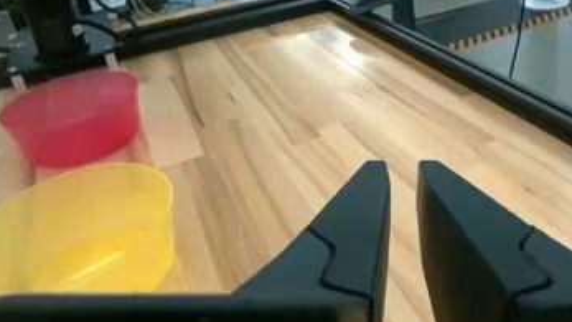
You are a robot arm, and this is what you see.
Q1. To set a cup down as far from the yellow bowl at x=75, y=236 as possible, which side of the image should it go on, right or left?
A1. Right

Q2. Which side edge, left or right, would the yellow bowl at x=75, y=236 leave the frame through if it took the shortest horizontal path out?
A2. Left

